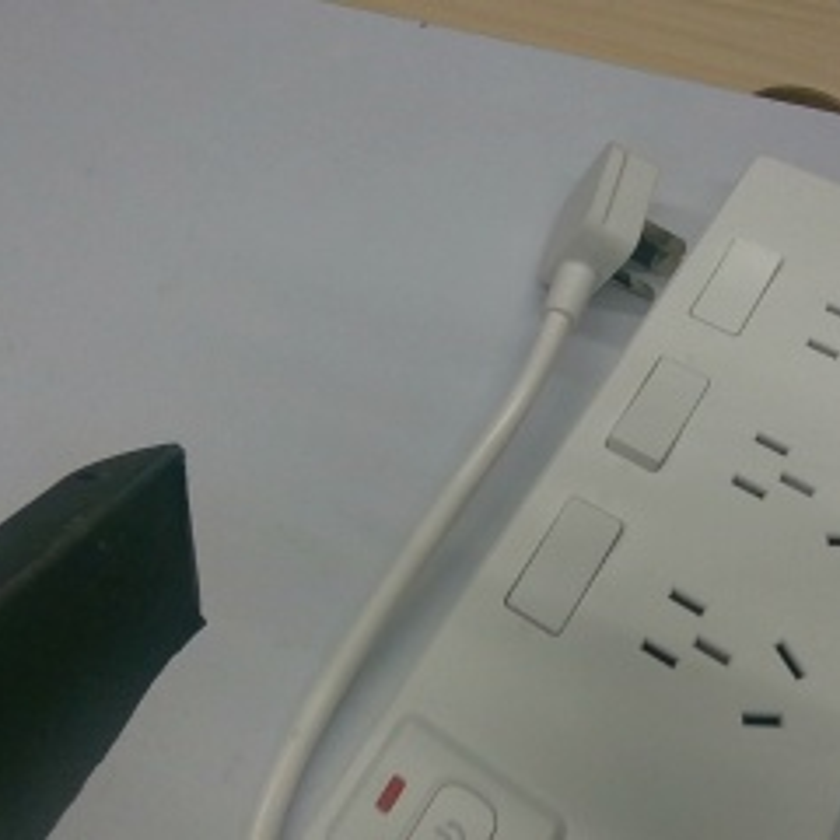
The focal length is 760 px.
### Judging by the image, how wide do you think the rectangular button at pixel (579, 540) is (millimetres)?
14 millimetres

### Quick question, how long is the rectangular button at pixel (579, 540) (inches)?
close to 1.1 inches

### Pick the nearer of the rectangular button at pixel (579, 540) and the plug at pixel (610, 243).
The closer one is the rectangular button.

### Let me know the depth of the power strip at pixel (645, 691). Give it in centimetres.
Approximately 15.5 centimetres.

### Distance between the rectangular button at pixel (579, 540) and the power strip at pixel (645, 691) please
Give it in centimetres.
They're about 3.4 centimetres apart.

